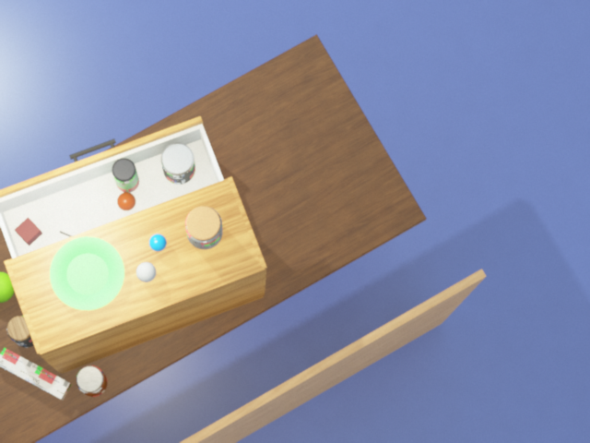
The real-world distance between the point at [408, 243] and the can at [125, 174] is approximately 1.35 m.
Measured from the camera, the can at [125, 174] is 3.81 m away.
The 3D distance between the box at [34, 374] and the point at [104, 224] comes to 0.54 m.
